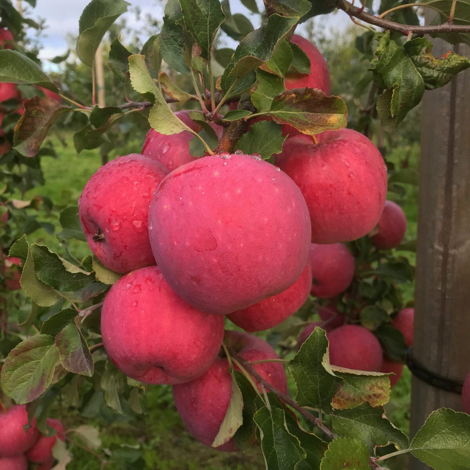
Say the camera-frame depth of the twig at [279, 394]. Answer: 43.6 cm
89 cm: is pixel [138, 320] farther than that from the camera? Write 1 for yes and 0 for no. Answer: 0
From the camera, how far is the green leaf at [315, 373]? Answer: 39.8 cm
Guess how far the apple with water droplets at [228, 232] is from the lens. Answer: 37.7 cm
